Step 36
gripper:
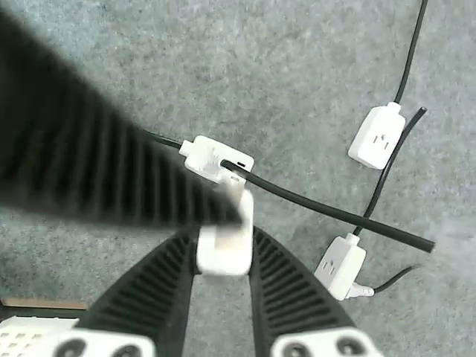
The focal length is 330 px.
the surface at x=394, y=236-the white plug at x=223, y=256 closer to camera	the white plug at x=223, y=256
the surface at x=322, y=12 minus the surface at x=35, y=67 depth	23.9 cm
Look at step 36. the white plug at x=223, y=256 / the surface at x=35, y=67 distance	8.3 cm
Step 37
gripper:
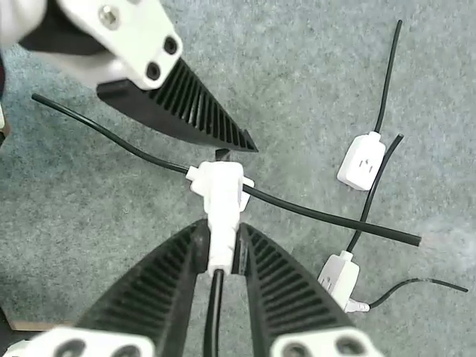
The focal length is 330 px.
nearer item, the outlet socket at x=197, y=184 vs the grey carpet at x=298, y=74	the outlet socket
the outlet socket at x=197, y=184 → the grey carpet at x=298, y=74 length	14.6 cm
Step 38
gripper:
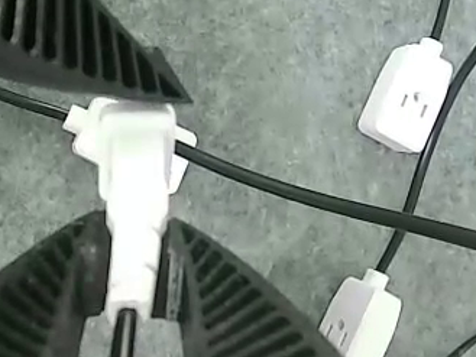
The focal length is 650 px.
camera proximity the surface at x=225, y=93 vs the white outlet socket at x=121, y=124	the white outlet socket at x=121, y=124
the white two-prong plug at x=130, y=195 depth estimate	12.7 cm
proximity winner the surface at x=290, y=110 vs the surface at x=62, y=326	the surface at x=62, y=326
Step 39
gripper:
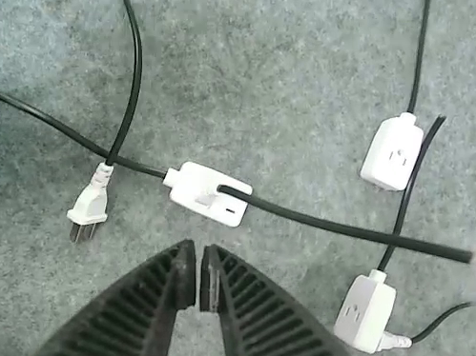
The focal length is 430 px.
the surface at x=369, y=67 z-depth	33.6 cm
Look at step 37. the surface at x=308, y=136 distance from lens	32.7 cm
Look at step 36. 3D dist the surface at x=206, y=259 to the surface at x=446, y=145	30.8 cm
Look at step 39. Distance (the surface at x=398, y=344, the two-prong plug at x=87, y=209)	24.4 cm
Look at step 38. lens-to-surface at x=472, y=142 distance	36.9 cm
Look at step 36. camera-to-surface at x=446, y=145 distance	33.0 cm
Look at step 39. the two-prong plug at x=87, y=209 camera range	26.3 cm
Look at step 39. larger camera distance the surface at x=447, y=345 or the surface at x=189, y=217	the surface at x=447, y=345
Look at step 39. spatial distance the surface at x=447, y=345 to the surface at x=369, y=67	23.2 cm
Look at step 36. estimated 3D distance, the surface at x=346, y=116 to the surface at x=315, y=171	5.6 cm
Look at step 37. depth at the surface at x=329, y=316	8.5 cm
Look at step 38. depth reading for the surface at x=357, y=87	34.0 cm
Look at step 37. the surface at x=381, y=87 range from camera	35.2 cm
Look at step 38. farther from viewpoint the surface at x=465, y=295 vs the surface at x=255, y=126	the surface at x=465, y=295
